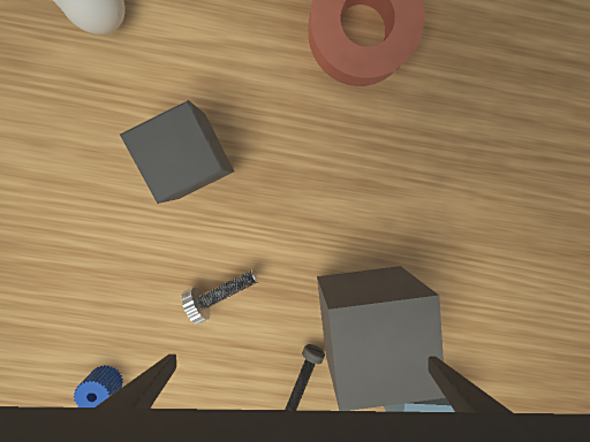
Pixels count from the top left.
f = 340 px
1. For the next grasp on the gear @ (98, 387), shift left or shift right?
left
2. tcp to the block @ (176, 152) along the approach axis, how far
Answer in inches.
3.0 in
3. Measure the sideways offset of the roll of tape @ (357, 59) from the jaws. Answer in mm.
33 mm right
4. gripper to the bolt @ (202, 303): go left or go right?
left
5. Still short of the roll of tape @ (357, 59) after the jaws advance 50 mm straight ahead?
yep
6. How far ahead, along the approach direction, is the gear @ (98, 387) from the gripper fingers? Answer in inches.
3.9 in
